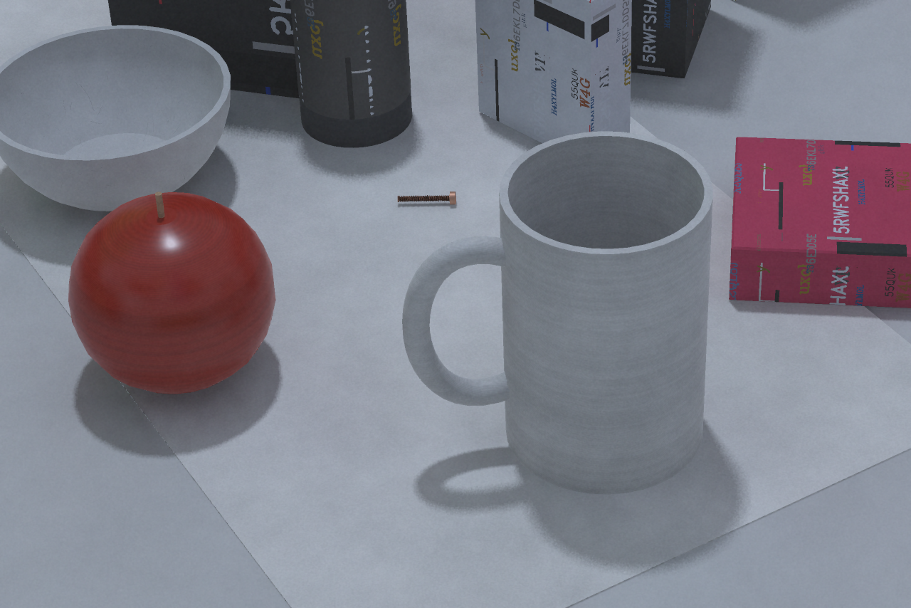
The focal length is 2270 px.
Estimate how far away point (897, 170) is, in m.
0.928
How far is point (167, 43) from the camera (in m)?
1.000
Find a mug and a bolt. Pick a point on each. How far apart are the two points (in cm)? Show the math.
Mug: pixel (590, 310), depth ≈ 76.9 cm
Bolt: pixel (430, 198), depth ≈ 96.4 cm
Gap across the image ≈ 7.4 cm
Depth gap = 96.4 − 76.9 = 19.5 cm
Distance = √(gap across the image² + depth gap²) = √(7.4² + 19.5²) = 20.9 cm
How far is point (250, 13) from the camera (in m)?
1.014
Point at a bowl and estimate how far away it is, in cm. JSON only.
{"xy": [112, 113], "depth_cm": 101.1}
